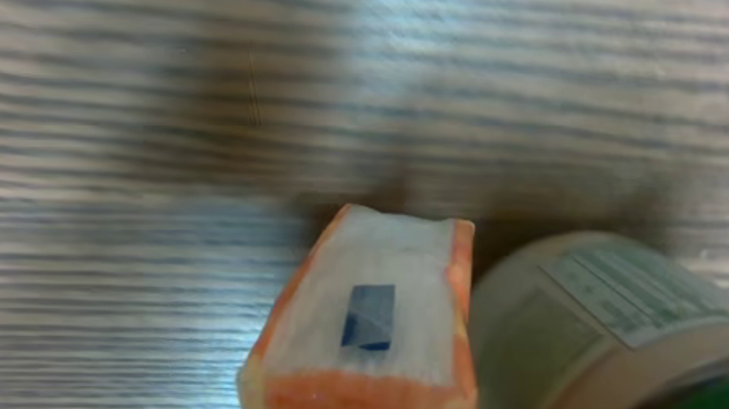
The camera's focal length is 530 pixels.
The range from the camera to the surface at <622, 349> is 9.8 cm.
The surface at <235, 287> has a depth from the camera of 13.0 cm.
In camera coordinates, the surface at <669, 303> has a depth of 10.5 cm.
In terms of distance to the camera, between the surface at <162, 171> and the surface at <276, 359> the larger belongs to the surface at <162, 171>.
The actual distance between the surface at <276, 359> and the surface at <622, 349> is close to 6.5 cm.
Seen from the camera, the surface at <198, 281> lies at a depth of 12.8 cm.
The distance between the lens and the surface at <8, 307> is 12.4 cm.
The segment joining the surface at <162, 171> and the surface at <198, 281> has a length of 2.8 cm.
